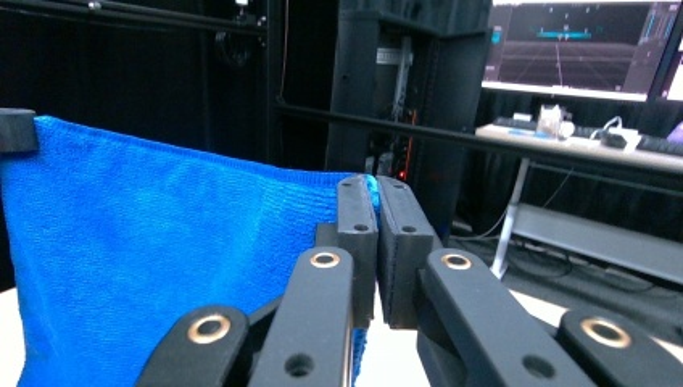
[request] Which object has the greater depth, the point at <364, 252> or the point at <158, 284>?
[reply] point at <158, 284>
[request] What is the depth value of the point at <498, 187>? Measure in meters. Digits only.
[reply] 2.0
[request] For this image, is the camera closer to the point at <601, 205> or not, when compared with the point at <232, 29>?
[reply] no
